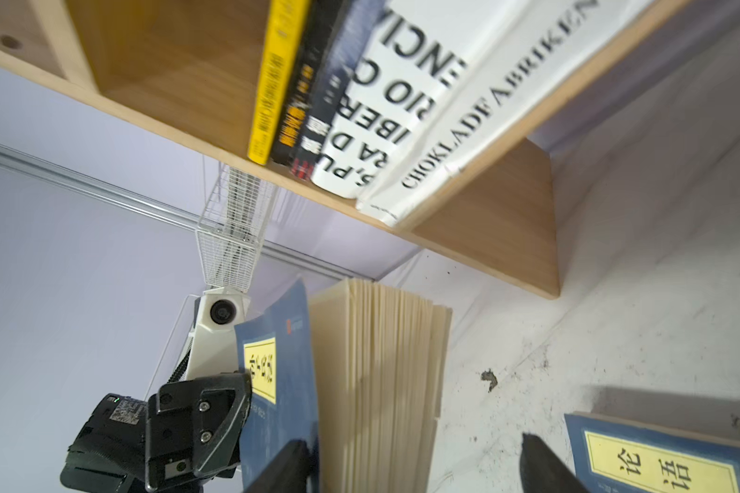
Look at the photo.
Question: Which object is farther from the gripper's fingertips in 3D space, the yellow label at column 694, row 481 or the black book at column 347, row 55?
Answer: The yellow label

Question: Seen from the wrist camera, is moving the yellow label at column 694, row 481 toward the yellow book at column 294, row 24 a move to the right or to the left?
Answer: Left

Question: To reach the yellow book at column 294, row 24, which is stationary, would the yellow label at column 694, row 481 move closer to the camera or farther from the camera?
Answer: Closer

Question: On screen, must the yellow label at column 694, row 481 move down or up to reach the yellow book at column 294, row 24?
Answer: Up

